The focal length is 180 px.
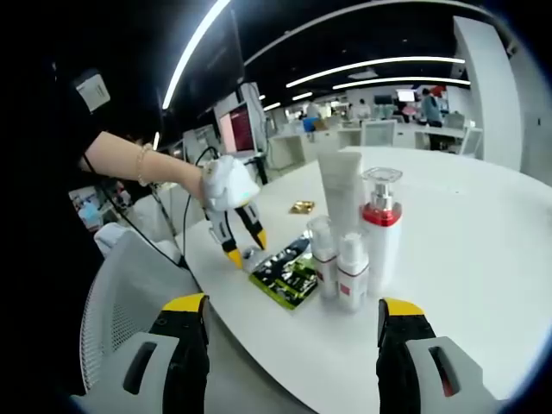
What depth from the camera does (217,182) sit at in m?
0.220

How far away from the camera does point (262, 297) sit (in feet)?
0.862

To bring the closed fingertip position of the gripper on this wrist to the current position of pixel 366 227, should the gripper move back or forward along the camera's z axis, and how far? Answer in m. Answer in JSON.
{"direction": "forward", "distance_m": 0.045}

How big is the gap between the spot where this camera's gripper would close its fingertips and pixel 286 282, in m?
0.159

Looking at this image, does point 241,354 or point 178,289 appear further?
point 178,289

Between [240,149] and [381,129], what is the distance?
150.7 cm

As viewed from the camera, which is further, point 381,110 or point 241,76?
point 381,110

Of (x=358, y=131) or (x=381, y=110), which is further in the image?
(x=381, y=110)

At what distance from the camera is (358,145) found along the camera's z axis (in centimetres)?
225.5

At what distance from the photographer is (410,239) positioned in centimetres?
28.3

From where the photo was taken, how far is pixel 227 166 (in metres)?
0.221

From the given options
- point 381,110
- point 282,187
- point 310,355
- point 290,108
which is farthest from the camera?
point 290,108

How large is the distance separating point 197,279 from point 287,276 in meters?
0.193

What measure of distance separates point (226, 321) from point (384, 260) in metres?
0.233

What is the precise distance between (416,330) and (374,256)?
4.89 inches

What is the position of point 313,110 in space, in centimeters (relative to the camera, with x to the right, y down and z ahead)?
(59.0, -223.3, 345.6)

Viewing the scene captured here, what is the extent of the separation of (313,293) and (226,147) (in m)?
0.911

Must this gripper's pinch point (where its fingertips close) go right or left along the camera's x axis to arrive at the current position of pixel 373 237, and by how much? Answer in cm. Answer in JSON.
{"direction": "right", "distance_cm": 7.8}

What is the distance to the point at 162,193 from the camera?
1514 mm

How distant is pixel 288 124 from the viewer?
10.459 feet

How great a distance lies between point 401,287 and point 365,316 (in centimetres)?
7.1

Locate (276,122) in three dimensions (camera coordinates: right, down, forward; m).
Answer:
(-0.292, -2.734, 4.916)

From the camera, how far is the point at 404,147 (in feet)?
5.906

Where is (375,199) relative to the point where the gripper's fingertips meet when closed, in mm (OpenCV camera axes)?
(76, -69, 35)

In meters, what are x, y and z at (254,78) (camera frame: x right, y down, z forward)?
(-0.814, -3.503, 3.713)

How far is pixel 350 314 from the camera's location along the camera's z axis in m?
0.199

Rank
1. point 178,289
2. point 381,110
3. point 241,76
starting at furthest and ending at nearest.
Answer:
point 381,110
point 241,76
point 178,289
